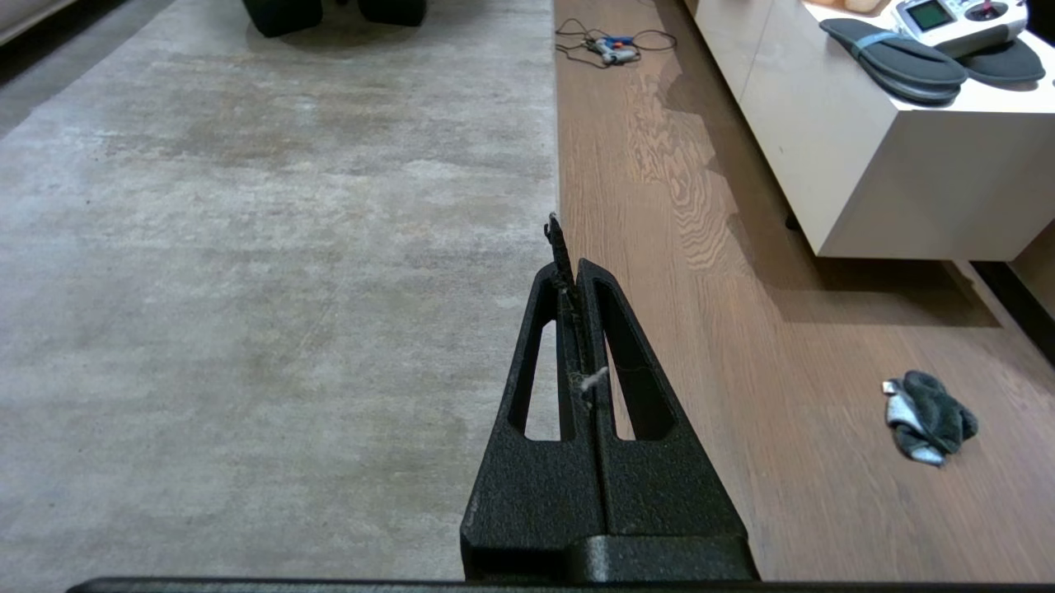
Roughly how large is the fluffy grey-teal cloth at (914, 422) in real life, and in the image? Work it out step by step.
Physical size ≈ 11.1 cm
Opposite edges: (896, 442), (946, 391)
Size in the image = √((946 - 896)² + (442 - 391)²) = 71 px
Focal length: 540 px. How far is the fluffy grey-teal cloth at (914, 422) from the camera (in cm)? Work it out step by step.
Depth = focal length · physical size / size in the image = 540 · 11.1 / 71 = 84.4 cm
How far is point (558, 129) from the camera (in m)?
1.47
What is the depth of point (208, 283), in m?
1.04
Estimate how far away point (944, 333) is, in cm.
102.4
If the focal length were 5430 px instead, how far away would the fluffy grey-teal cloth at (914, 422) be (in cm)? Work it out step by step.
Depth = focal length · physical size / size in the image = 5430 · 11.1 / 71 = 848.9 cm
